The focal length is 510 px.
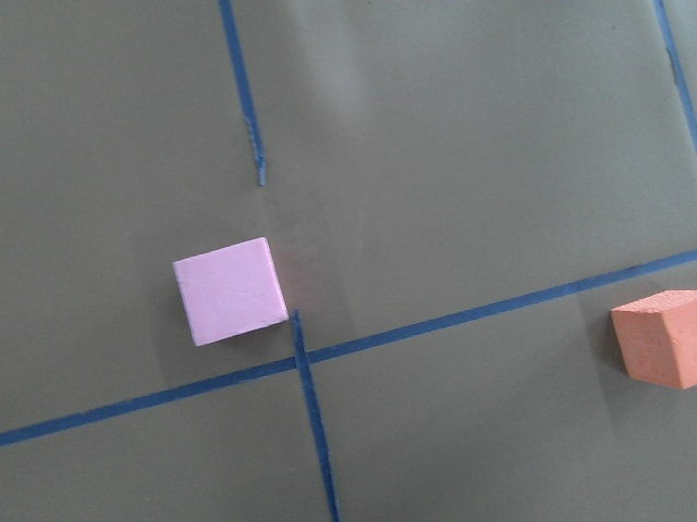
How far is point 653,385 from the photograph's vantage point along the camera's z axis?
44.7 cm

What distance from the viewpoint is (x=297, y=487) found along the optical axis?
1.305 ft

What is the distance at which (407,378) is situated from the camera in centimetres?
41.6

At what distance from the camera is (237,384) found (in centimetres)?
39.7

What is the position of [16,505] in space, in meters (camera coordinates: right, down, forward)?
(-0.244, 0.178, 0.369)

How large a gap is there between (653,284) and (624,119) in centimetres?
15.3

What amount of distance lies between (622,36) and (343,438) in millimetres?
441

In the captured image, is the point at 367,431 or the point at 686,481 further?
the point at 686,481

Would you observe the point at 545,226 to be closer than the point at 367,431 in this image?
No

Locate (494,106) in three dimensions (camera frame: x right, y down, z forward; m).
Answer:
(0.129, -0.138, 0.444)

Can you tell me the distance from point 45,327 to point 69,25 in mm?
238

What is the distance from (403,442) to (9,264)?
0.34 m

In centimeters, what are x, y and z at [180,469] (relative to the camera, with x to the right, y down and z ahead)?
(-12.9, 15.8, 38.7)

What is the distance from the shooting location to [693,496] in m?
0.44

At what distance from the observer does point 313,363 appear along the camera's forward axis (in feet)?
1.33

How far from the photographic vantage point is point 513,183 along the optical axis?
0.44 m

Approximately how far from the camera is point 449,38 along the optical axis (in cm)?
44.3

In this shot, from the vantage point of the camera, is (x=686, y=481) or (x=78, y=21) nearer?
(x=78, y=21)

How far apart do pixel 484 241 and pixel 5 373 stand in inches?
15.31

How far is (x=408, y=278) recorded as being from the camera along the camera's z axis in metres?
0.42

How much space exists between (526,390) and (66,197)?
40.4cm
